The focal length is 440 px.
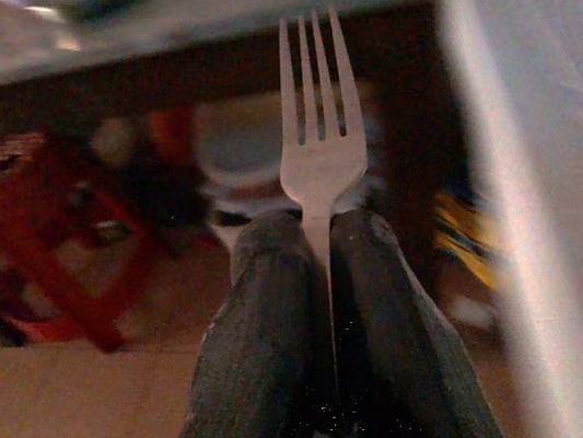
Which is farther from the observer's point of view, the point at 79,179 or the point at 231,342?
the point at 79,179

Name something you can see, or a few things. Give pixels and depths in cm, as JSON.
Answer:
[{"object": "fork", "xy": [324, 163], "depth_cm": 11.4}]

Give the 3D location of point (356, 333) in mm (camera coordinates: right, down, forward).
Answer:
(10, 17, 68)

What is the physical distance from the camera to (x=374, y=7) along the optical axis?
1.094 ft

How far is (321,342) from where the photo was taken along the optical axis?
7.7 cm

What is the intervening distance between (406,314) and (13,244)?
96.3 cm

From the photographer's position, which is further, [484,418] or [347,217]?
[347,217]

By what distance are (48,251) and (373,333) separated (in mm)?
966

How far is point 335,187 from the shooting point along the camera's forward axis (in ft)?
0.351

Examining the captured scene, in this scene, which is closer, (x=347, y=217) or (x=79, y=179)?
(x=347, y=217)

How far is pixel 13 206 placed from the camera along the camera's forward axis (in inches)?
32.84

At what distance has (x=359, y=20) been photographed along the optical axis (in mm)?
342

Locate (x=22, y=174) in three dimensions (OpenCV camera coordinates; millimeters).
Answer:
(-521, -86, 840)

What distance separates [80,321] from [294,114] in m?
0.976

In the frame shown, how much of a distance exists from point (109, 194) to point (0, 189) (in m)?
0.229

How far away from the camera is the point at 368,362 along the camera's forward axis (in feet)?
0.212

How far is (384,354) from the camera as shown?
6.3cm

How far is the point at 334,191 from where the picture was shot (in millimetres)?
106
